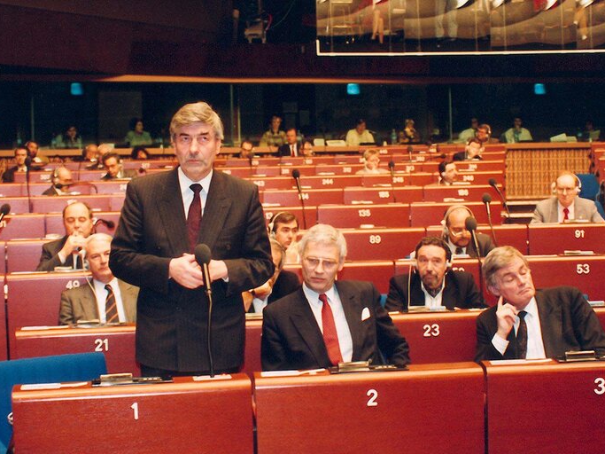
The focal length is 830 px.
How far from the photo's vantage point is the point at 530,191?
1341 cm

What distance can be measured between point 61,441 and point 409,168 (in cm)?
871

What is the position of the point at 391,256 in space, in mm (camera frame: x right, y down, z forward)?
(585, 194, 5457)

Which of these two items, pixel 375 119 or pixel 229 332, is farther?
pixel 375 119

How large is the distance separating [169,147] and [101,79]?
1.86 meters

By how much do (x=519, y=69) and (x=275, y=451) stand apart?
14.3m

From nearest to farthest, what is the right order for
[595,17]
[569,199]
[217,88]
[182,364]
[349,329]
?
1. [182,364]
2. [349,329]
3. [569,199]
4. [595,17]
5. [217,88]

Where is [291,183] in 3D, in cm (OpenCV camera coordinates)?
(-11, -44, 853)

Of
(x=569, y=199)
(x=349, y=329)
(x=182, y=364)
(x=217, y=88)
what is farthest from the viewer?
(x=217, y=88)

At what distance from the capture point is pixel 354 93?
16.2 m

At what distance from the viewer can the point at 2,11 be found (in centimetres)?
1126

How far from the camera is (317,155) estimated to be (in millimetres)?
13890

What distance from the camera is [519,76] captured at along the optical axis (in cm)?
1532

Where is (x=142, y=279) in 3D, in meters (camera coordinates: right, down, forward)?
(-0.43, 0.14, 2.22)

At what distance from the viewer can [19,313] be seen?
395 cm

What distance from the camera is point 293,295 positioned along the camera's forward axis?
111 inches

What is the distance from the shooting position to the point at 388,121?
53.6ft

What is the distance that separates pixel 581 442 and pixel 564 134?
13760mm

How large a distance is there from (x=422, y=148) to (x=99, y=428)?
11942 mm

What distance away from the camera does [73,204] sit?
5.07 meters

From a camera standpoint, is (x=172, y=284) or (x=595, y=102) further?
(x=595, y=102)

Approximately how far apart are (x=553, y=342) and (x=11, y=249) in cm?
351

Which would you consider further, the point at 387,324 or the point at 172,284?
the point at 387,324
